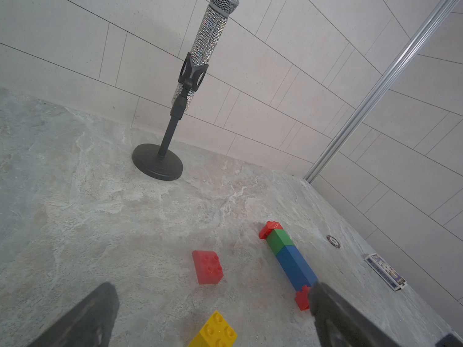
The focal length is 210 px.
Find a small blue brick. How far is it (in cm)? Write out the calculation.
Location: (298, 270)
Endpoints: (286, 273), (306, 261)
Size in pixels = sqrt((306 - 286)**2 + (273 - 261)**2) = 23 px
Physical size ~ 4.2 cm
Distance = focal length * physical size / size in pixels = 210 * 4.2 / 23 = 38.3 cm
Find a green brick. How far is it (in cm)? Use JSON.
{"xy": [277, 240], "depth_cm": 40.5}
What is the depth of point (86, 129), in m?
0.443
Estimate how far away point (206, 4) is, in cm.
46.2
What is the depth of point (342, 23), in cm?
57.4
